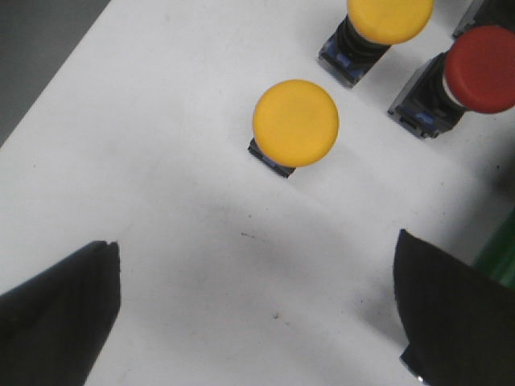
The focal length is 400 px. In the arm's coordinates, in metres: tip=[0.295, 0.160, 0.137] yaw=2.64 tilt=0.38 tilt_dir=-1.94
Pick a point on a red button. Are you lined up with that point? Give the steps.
Red button: at (479, 62)
Going straight down, the gripper lands at: (262, 233)
Error right in the picture ≈ 0.092 m
Error up in the picture ≈ 0.087 m
Picture right, in the arm's axes = (cos(yaw), sin(yaw)) = (cos(2.64), sin(2.64)) = (-0.877, 0.481)
Picture up, in the arm's axes = (-sin(yaw), cos(yaw)) = (-0.481, -0.877)
Move = error right × picture right + error up × picture up = 0.092 × (-0.877, 0.481) + 0.087 × (-0.481, -0.877) = (-0.123, -0.032) m
Target = tip + move = (0.295, 0.160) + (-0.123, -0.032) = (0.172, 0.128) m
Distance to move = √((-0.123)² + (-0.032)²) = 0.127 m
Lined up (within 0.02 m)? 0.127 ≥ 0.02, so no
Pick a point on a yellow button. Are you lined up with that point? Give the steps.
Yellow button: at (295, 114)
Going straight down, the gripper lands at: (262, 233)
Error right in the picture ≈ 0.013 m
Error up in the picture ≈ 0.062 m
Picture right, in the arm's axes = (cos(yaw), sin(yaw)) = (cos(2.64), sin(2.64)) = (-0.877, 0.481)
Picture up, in the arm's axes = (-sin(yaw), cos(yaw)) = (-0.481, -0.877)
Move = error right × picture right + error up × picture up = 0.013 × (-0.877, 0.481) + 0.062 × (-0.481, -0.877) = (-0.041, -0.048) m
Target = tip + move = (0.295, 0.160) + (-0.041, -0.048) = (0.254, 0.112) m
Distance to move = √((-0.041)² + (-0.048)²) = 0.063 m
Lined up (within 0.02 m)? 0.063 ≥ 0.02, so no
